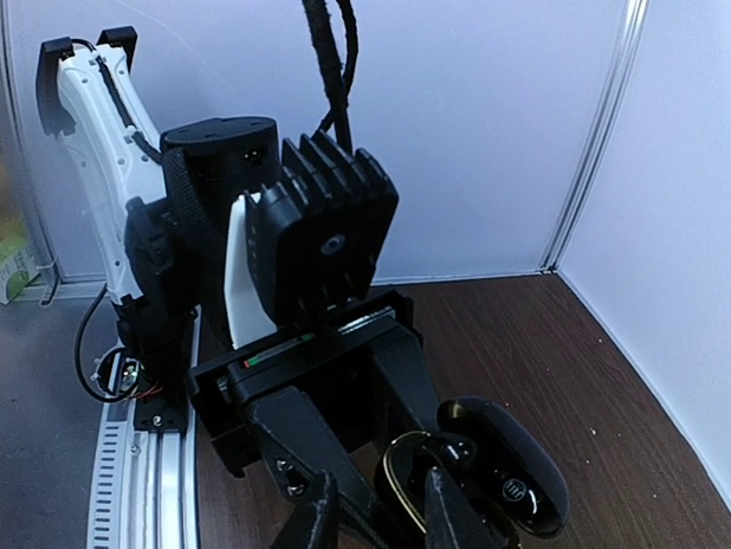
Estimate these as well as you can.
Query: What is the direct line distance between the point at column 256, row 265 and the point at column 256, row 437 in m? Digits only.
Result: 0.06
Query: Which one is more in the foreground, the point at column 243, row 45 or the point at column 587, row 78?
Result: point at column 243, row 45
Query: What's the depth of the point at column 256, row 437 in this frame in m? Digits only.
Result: 0.13
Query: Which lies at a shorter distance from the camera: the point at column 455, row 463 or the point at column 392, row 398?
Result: point at column 455, row 463
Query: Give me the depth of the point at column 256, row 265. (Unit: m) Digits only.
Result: 0.11
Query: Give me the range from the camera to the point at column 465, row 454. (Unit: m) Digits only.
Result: 0.10
